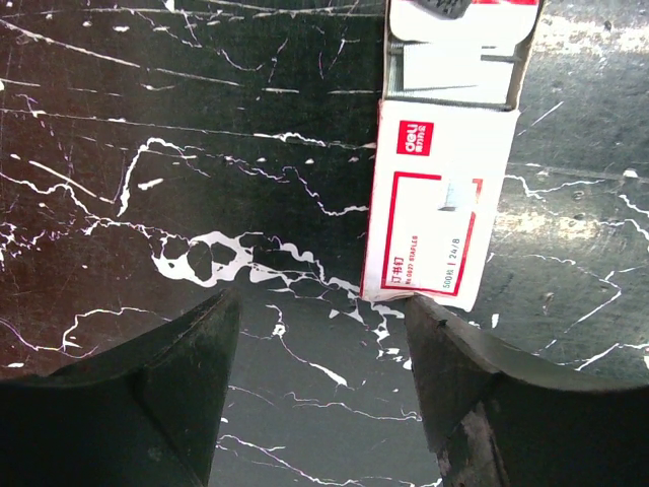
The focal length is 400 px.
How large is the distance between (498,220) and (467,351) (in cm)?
6.3

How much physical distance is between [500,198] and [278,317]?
97mm

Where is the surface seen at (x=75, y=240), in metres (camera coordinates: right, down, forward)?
(-0.106, -0.003, 0.167)

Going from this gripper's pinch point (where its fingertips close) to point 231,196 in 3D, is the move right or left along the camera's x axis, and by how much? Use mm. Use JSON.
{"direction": "left", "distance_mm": 33}

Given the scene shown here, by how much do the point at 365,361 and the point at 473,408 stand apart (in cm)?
8.8

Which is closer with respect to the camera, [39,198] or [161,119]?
[161,119]

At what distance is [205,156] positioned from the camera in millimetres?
142

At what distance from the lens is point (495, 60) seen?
0.111 metres

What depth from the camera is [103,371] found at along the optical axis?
0.072 metres

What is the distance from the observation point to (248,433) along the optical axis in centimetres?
19.9

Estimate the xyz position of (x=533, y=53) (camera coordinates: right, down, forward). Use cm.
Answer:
(6.0, -5.6, 11.3)

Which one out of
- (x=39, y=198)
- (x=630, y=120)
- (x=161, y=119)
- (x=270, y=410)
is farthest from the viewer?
(x=270, y=410)

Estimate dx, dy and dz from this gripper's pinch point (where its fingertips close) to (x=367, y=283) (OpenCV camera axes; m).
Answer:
(0.017, -0.006, -0.004)

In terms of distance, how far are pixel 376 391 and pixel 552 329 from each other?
0.248ft

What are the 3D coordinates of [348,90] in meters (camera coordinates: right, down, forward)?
(0.007, -0.050, 0.125)

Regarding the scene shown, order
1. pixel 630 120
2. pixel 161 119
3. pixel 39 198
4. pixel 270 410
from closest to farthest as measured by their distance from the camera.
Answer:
pixel 630 120 < pixel 161 119 < pixel 39 198 < pixel 270 410

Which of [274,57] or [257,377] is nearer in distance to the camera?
[274,57]

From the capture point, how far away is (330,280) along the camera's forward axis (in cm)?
15.5

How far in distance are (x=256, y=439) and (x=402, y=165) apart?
0.515 ft

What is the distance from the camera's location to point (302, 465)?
0.202 meters

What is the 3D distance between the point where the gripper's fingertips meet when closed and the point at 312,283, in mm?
9

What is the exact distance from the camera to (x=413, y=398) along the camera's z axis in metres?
0.172

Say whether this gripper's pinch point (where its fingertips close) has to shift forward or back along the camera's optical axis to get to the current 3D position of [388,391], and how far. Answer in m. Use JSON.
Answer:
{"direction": "forward", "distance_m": 0.024}

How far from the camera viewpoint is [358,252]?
0.148 meters

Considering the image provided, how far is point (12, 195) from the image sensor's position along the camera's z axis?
6.39 inches

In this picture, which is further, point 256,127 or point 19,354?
point 19,354

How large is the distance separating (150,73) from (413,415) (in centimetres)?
17.2
